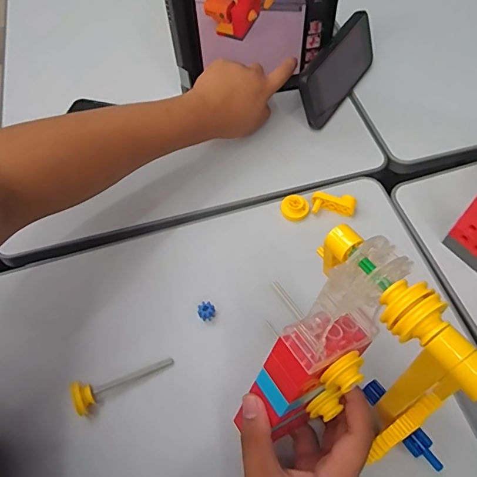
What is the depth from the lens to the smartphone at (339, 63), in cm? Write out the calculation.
Edge pixels: (369, 24), (303, 108)
Physical size parallel to the image plane: about 14.6 cm
Size in the image = sqrt((369 - 303)^2 + (108 - 24)^2) = 107 px
Focal length: about 420 px
Distance from the camera = focal length * physical size / size in the image = 420 * 14.6 / 107 = 57.3 cm
